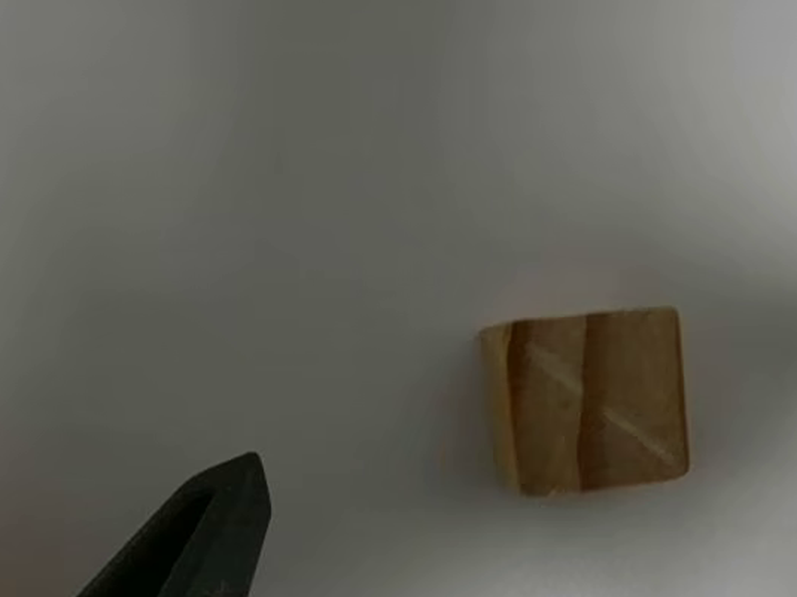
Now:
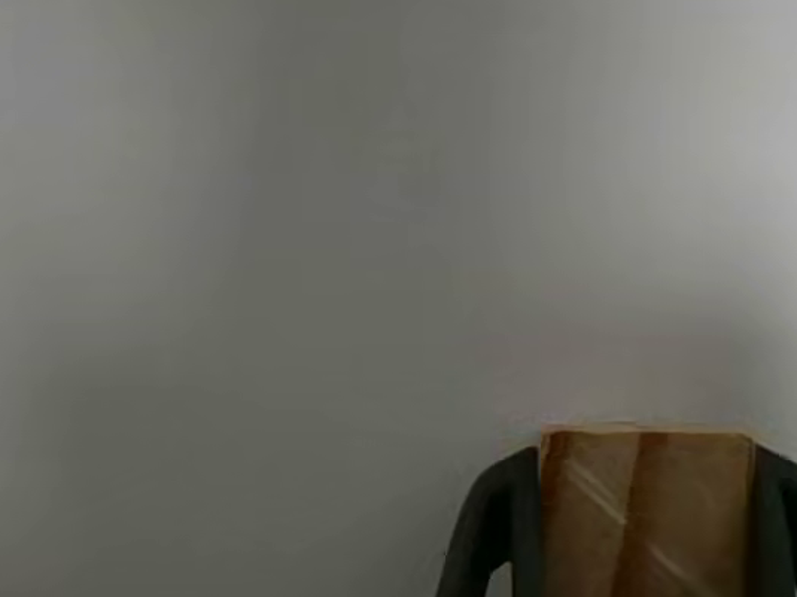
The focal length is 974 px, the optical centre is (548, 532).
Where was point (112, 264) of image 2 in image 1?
[203, 171]
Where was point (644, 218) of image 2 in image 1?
[664, 180]
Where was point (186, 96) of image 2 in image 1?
[281, 31]
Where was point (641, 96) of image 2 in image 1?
[670, 74]
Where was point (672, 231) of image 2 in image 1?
[687, 194]
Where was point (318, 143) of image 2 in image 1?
[390, 85]
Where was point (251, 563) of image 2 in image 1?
[300, 448]
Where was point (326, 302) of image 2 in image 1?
[386, 225]
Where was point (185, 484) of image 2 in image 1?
[249, 373]
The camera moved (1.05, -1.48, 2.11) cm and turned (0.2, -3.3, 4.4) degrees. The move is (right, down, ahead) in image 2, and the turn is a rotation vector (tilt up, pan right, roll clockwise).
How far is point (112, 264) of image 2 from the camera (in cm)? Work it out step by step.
In image 1: (203, 171)
Lens distortion: small
Without the rotation = (203, 171) rotated by (-0.2, 3.3, -4.4) degrees = (239, 207)
Disparity in x = 239 - 112 = 127 px
Pixels from centre = 239 - 548 = -309 px
Depth = (focal length * move right - pixels from centre * move ahead) / disparity = (974 * 1.05 - (-309) * 2.11) / 127 = (1022.7 - (-651.99)) / 127 = 1674.69 / 127 = 13.2 cm
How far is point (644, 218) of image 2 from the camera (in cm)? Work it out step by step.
In image 1: (664, 180)
Lens distortion: small
Without the rotation = (664, 180) rotated by (-0.2, 3.3, -4.4) degrees = (694, 171)
Disparity in x = 694 - 644 = 50 px
Pixels from centre = 694 - 548 = 146 px
Depth = (focal length * move right - pixels from centre * move ahead) / disparity = (974 * 1.05 - 146 * 2.11) / 50 = (1022.7 - 308.06) / 50 = 714.64 / 50 = 14.3 cm
